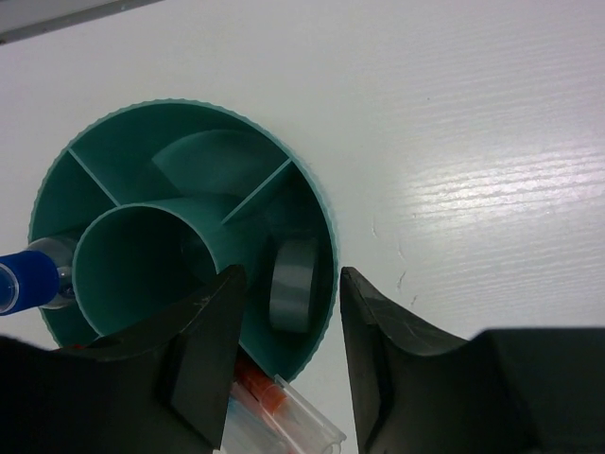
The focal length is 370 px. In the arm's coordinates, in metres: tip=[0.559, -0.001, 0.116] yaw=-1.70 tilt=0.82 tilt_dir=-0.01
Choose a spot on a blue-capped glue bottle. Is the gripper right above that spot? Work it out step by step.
Blue-capped glue bottle: pixel (29, 281)
Where the gripper would land: (302, 260)
Gap right in the image: about -0.094 m
Gap up in the image: about 0.000 m
Image right, in the arm's axes = (cos(yaw), sin(yaw)) = (cos(-1.70), sin(-1.70)) = (-0.129, -0.992)
Image up, in the arm's axes = (-sin(yaw), cos(yaw)) = (0.992, -0.129)
Move = gap right * image right + gap up * image up = -0.094 * (-0.129, -0.992) + 0.000 * (0.992, -0.129) = (0.012, 0.093) m
Goal = tip + move = (0.559, -0.001) + (0.012, 0.093) = (0.571, 0.092) m
Length of the move = sqrt(0.012^2 + 0.093^2) = 0.094 m
Lined up (within 0.02 m)? 0.094 >= 0.02, so no
